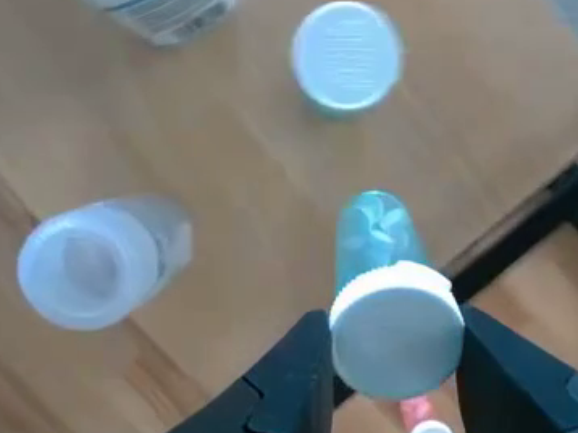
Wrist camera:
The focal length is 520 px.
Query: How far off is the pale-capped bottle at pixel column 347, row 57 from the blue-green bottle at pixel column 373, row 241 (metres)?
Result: 0.048 m
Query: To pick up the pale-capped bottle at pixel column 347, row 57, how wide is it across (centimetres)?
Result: 2.8 cm
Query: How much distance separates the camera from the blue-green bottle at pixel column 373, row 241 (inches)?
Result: 4.6 in
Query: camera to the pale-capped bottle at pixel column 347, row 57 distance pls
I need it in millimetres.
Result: 130 mm
